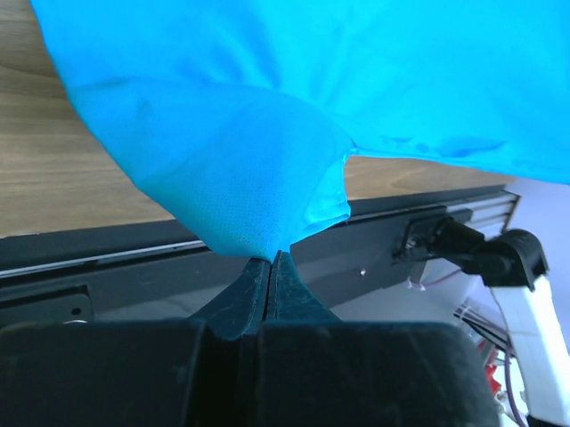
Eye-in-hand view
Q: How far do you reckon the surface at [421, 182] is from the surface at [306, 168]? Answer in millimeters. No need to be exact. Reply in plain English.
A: I get 349 mm.
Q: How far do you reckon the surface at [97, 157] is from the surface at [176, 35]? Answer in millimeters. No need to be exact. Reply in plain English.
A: I get 90 mm.
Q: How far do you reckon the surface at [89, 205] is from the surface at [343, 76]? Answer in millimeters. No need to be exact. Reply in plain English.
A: I get 197 mm.
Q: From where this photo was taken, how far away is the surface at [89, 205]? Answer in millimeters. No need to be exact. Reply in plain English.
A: Maybe 227 mm.
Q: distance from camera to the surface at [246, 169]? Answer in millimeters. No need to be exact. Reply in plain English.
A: I'd estimate 156 mm.
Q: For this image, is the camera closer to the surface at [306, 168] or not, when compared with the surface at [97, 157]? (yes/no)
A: Yes
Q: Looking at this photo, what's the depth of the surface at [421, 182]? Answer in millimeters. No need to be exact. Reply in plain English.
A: Its depth is about 473 mm.
